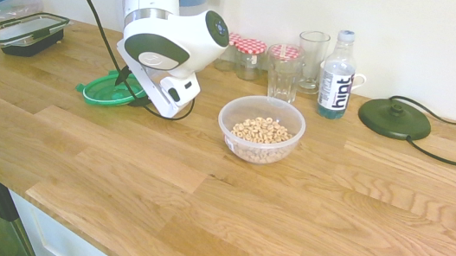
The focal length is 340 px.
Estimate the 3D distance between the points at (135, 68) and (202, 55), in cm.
20.3
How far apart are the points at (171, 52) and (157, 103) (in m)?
0.212
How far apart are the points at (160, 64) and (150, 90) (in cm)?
16.6
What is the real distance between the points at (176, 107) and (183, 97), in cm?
3.3
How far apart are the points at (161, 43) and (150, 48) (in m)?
0.019
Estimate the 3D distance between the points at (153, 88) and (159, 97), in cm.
2.2
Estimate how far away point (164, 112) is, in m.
0.732
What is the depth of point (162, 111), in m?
0.735
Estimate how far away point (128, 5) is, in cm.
56.6
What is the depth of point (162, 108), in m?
0.732
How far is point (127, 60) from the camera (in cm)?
72.9
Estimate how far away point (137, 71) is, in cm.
72.7
